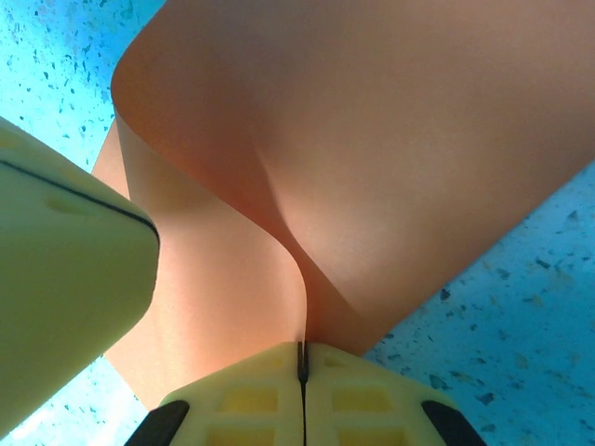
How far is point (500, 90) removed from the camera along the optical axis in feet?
0.214

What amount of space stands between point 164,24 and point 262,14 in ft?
0.095

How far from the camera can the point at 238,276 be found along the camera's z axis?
0.317ft

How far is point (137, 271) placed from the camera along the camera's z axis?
5.3 cm

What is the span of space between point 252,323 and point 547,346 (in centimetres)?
6.7

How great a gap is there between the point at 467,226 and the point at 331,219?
2.8 cm

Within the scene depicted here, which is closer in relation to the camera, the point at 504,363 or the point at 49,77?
the point at 504,363

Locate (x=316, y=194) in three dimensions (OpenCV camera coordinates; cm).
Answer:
(0.4, -0.7, 8.4)

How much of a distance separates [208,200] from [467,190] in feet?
0.206

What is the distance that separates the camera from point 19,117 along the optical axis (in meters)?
0.128

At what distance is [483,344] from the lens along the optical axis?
0.075 metres

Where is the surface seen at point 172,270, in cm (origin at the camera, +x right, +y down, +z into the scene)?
(-3.7, 1.3, 10.6)

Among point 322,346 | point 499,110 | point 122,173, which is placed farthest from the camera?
point 122,173

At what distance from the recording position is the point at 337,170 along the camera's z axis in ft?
0.264

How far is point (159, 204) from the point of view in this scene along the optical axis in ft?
0.344

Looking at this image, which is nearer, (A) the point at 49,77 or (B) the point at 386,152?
(B) the point at 386,152

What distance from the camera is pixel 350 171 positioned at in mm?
79

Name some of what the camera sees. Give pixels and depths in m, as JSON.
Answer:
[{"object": "sheet", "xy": [372, 139], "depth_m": 0.076}]
